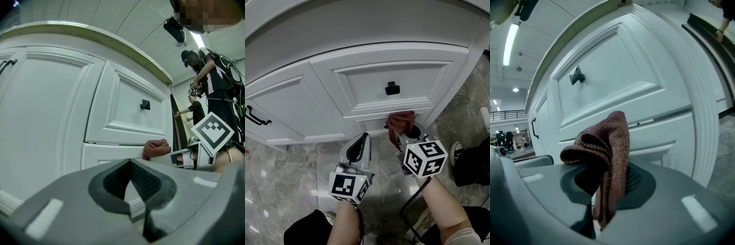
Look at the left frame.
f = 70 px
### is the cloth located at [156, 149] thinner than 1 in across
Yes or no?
no

